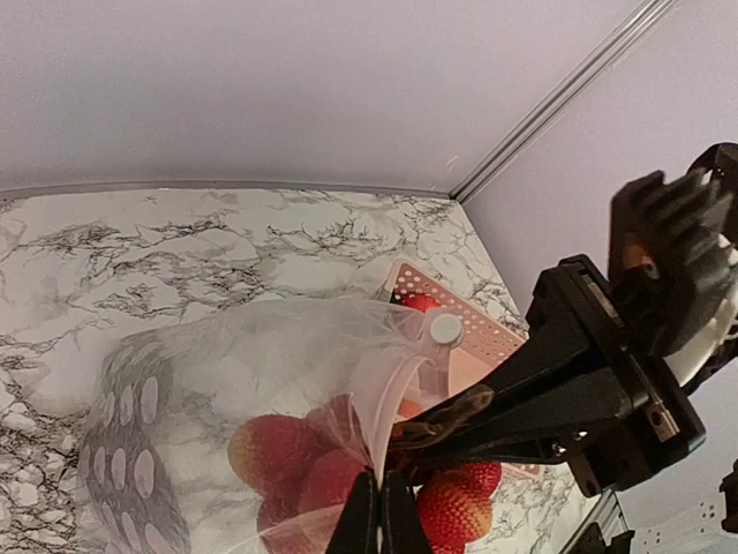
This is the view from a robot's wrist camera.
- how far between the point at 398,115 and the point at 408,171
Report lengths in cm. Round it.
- About 16 centimeters, straight-line.
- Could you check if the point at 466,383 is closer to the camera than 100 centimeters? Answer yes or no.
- yes
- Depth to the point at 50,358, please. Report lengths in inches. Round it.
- About 11 inches.
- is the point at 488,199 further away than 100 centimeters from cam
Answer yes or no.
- no
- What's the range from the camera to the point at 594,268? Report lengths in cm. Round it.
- It's roughly 16 centimeters from the lens.
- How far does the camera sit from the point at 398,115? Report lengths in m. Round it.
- That's 0.57 meters.
